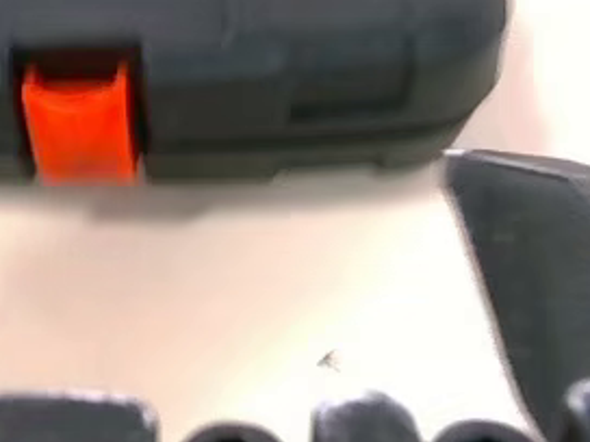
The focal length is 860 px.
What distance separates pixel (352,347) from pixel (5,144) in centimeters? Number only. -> 11.3
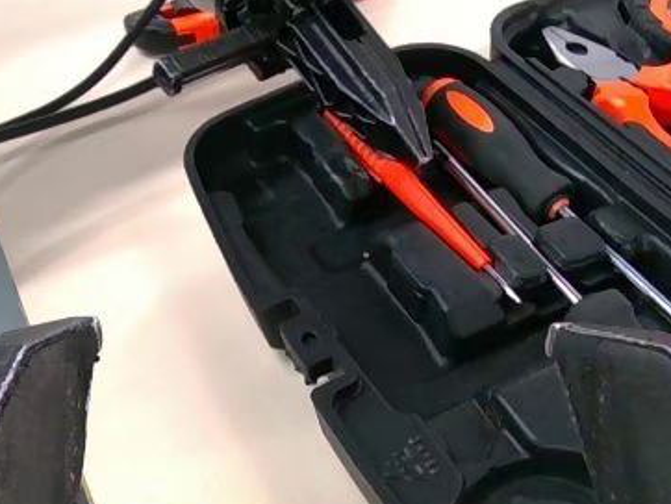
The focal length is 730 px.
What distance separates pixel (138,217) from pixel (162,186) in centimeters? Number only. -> 2.1
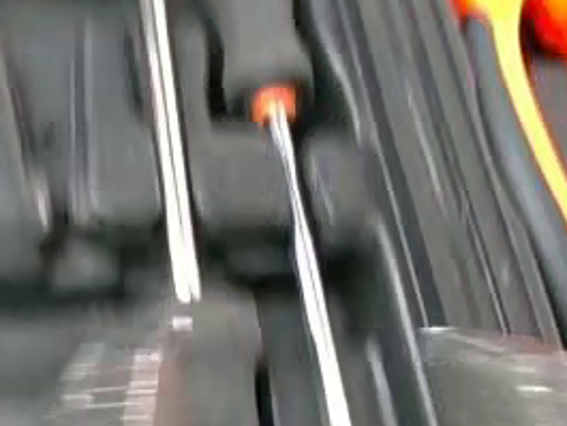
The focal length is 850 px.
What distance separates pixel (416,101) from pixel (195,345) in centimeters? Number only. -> 6.7
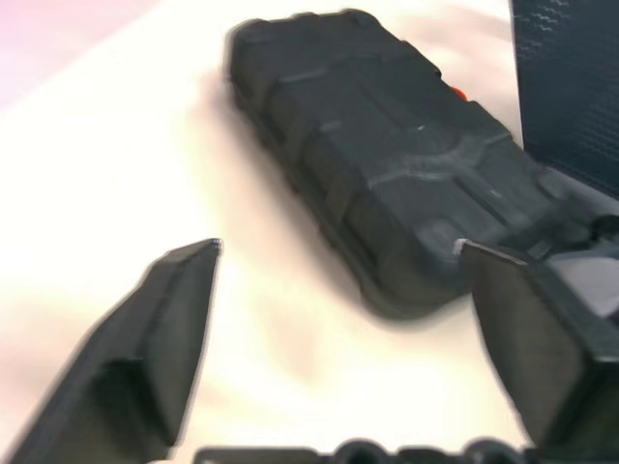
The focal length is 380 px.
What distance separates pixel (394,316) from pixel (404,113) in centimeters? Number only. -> 11.7
